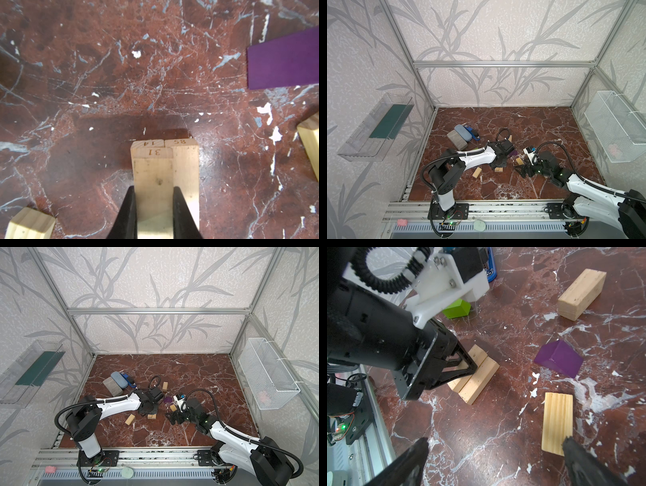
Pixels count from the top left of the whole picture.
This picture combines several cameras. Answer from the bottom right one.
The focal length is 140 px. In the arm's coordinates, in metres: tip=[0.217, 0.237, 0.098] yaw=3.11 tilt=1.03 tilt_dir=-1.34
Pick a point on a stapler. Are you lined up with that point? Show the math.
Stapler: at (491, 270)
Going straight down, the gripper lands at: (522, 445)
Gap right in the picture ≈ -0.031 m
Gap up in the picture ≈ 0.354 m
Picture right, in the arm's axes = (cos(yaw), sin(yaw)) = (cos(3.11), sin(3.11)) = (-1.000, 0.032)
Picture up, in the arm's axes = (-sin(yaw), cos(yaw)) = (-0.032, -1.000)
Move = gap right × picture right + gap up × picture up = -0.031 × (-1.000, 0.032) + 0.354 × (-0.032, -1.000) = (0.020, -0.355) m
Target = tip + move = (0.217, 0.237) + (0.020, -0.355) = (0.237, -0.118) m
Length of the move = √(0.020² + (-0.355)²) = 0.356 m
Lined up (within 0.02 m)? 0.356 ≥ 0.02, so no
